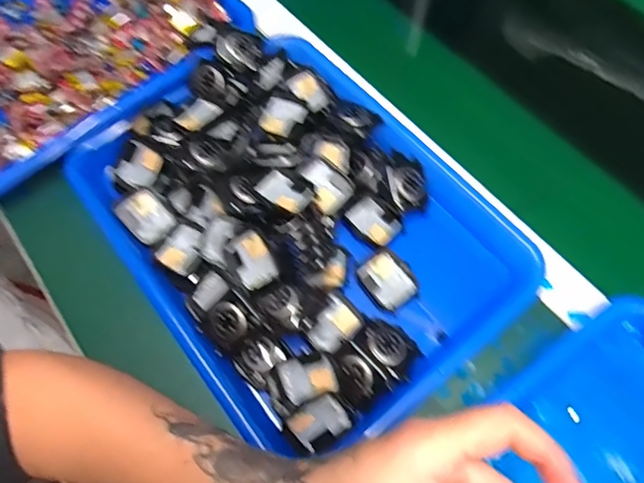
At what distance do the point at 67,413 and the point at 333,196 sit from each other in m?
0.23

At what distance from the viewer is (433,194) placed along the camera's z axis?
1.268 feet

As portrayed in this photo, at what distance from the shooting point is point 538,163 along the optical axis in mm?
930

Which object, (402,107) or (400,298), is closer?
(400,298)

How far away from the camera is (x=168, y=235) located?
1.207ft

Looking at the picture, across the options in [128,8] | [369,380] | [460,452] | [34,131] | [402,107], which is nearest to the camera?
[460,452]

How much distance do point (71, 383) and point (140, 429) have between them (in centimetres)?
6.4

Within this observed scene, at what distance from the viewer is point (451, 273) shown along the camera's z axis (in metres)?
0.37

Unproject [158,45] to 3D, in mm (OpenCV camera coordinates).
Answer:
(-161, -192, 459)

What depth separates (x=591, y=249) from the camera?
0.89 meters

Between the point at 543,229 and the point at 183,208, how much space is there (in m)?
0.80

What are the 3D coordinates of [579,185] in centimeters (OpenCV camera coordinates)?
(49.0, -10.6, 89.3)

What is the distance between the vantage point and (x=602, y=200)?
0.87 metres

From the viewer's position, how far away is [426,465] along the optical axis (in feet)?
0.67

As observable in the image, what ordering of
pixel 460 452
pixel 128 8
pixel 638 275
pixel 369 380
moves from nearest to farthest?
pixel 460 452, pixel 369 380, pixel 128 8, pixel 638 275

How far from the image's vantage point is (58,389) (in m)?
0.29

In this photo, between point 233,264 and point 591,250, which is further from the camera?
point 591,250

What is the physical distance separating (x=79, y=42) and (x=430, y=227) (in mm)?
380

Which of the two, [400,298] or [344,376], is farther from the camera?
[400,298]

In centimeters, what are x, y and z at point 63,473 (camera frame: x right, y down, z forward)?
(-15.2, 13.7, 27.6)

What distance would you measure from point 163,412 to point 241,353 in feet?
0.26

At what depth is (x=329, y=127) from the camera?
0.40 meters
